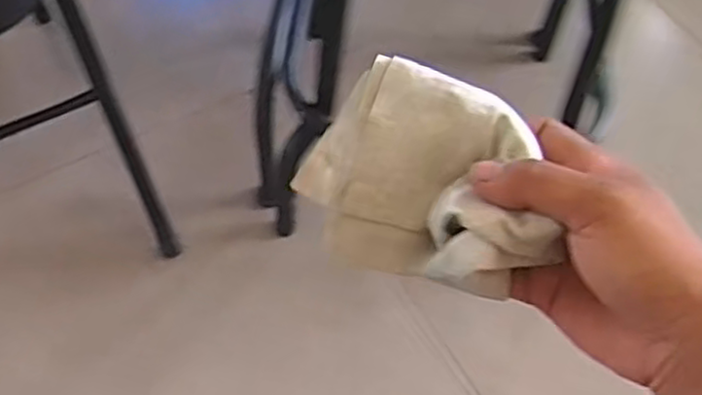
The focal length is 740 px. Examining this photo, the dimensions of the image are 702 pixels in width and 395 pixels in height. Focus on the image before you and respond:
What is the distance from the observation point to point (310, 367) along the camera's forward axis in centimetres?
78.2

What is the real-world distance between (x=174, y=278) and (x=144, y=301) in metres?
0.041

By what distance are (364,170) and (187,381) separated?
50.7 cm

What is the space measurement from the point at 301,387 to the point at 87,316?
10.30 inches

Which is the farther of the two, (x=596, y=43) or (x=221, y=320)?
(x=221, y=320)

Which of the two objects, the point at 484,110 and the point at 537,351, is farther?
the point at 537,351

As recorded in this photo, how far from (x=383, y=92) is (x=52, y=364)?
0.602 meters

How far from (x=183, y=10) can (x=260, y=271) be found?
1.642 ft

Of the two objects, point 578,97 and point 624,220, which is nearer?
point 624,220

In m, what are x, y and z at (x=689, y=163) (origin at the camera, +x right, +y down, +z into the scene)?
(0.482, -0.048, 1.054)

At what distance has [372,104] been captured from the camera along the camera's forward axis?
0.378 metres

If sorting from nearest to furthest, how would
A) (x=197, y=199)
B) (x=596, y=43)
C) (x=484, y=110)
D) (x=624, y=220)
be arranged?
(x=624, y=220) → (x=484, y=110) → (x=596, y=43) → (x=197, y=199)

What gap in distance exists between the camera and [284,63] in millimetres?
766

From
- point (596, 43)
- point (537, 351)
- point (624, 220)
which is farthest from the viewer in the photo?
point (537, 351)

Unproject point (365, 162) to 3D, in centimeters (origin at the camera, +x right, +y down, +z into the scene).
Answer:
(0.7, -1.7, 37.5)

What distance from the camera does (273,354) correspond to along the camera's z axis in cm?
79.5

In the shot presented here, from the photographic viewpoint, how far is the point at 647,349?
1.059 feet

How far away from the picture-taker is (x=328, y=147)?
15.20 inches

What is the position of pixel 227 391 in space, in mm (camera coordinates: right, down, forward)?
(-131, 205, 785)

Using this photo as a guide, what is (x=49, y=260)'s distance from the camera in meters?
0.863

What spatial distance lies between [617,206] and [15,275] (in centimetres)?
74.3

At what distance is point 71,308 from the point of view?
841 mm

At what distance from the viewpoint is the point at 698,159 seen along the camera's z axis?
3.431 ft
